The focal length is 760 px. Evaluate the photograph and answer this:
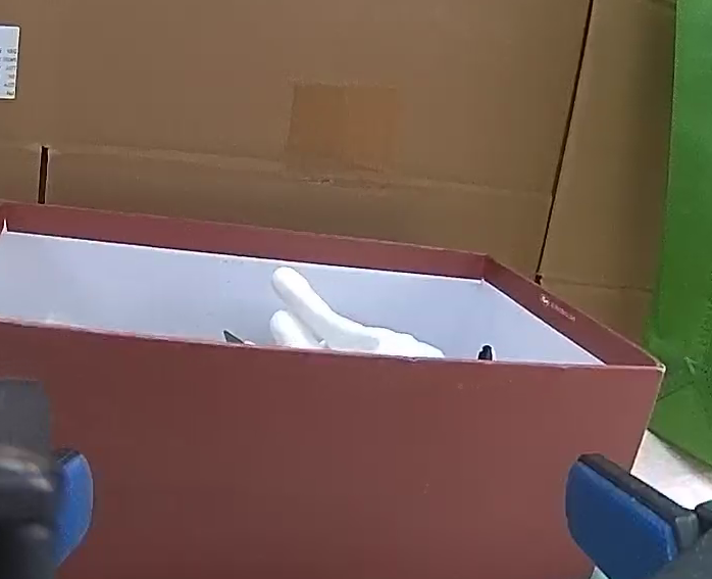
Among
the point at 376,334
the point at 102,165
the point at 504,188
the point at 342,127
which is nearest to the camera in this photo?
the point at 376,334

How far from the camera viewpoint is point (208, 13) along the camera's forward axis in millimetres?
404

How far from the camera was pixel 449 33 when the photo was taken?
457mm

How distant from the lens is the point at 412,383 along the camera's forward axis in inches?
10.20

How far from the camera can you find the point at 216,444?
0.813 ft

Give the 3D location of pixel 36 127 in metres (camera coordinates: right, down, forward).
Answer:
(-0.179, -0.091, 0.393)

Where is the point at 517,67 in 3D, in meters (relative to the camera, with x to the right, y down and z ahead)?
(0.107, -0.146, 0.481)

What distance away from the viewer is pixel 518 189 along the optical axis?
51.2 cm

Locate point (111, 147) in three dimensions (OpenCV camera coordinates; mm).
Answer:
(-138, -80, 411)

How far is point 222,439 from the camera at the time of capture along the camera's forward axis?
0.248 metres

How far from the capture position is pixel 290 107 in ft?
1.442

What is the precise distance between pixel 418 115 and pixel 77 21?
8.47 inches

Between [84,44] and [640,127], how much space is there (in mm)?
384

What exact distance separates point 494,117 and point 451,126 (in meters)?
0.032

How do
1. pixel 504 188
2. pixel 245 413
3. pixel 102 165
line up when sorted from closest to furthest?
pixel 245 413, pixel 102 165, pixel 504 188

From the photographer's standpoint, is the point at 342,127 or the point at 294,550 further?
the point at 342,127

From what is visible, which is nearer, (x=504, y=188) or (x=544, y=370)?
(x=544, y=370)

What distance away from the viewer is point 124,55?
0.397 meters

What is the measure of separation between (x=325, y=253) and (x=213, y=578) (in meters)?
0.216

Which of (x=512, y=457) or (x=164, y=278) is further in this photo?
(x=164, y=278)

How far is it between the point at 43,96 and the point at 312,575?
0.290 meters

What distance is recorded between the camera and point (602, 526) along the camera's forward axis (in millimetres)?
119

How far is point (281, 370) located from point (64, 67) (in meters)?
0.248
